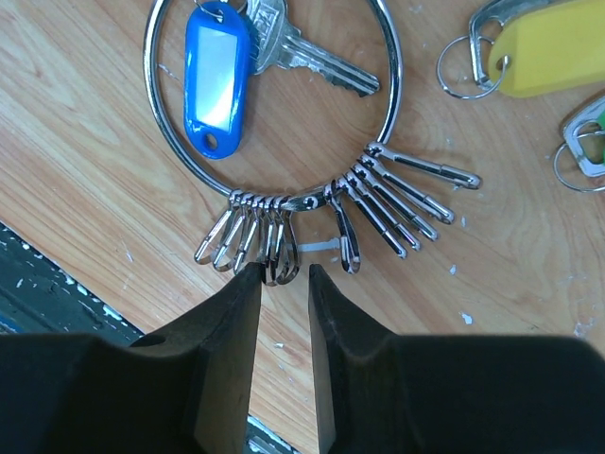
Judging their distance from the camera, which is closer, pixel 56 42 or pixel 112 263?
pixel 56 42

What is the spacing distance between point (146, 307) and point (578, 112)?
0.191 metres

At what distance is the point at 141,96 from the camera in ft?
0.422

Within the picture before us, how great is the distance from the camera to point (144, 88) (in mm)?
127

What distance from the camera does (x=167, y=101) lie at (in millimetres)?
128

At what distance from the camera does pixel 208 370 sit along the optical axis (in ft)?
0.213

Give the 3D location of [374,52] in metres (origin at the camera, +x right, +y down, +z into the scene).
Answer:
(0.022, -0.051, 0.109)

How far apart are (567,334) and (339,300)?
11.0 centimetres

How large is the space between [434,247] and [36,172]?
16.5cm

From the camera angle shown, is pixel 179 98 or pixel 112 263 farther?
pixel 112 263

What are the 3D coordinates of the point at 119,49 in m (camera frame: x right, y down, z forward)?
(-0.060, -0.058, 0.122)

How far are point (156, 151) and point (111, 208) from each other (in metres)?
0.038

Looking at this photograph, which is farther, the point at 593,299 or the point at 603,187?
the point at 593,299

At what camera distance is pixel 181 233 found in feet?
0.511

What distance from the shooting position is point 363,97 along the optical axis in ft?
0.381

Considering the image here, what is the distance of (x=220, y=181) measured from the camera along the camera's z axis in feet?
0.459

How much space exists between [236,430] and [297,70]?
0.105 metres

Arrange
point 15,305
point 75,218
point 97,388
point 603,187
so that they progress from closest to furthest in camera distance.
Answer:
1. point 97,388
2. point 603,187
3. point 75,218
4. point 15,305

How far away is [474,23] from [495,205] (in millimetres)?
59

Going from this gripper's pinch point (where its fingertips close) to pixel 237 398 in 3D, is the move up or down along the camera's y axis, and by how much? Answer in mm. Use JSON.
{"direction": "down", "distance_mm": 26}

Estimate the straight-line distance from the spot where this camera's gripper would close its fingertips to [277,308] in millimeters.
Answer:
27

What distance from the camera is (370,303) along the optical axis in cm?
15.8

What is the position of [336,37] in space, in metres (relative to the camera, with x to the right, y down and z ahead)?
(0.011, -0.056, 0.109)

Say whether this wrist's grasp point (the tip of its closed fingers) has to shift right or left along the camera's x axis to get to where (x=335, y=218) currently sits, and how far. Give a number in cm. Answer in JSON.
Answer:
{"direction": "right", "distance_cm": 2.0}

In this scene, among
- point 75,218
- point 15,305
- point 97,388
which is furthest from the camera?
point 15,305

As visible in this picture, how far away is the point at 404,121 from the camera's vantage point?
0.118m

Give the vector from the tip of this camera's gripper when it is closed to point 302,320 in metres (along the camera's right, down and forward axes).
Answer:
(0.008, 0.024, 0.020)
